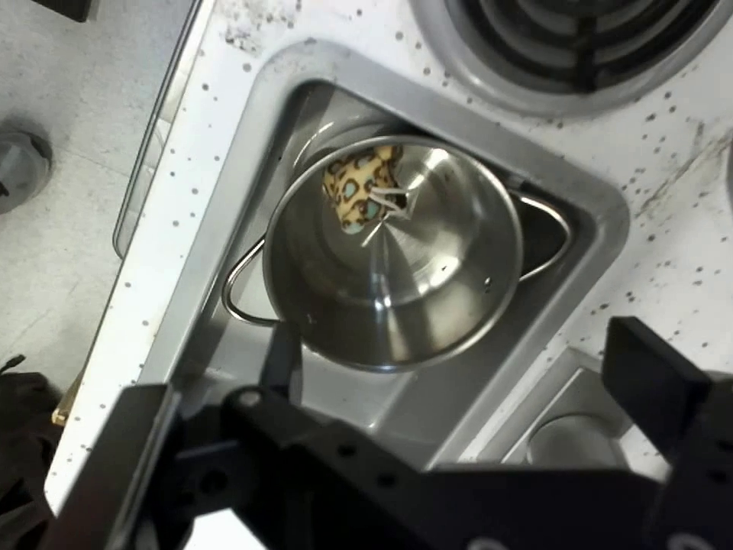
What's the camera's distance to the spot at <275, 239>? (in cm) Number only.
26.0
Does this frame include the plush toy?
yes
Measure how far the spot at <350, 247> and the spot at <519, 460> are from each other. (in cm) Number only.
16.0
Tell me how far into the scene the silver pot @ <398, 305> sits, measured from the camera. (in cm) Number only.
30.6
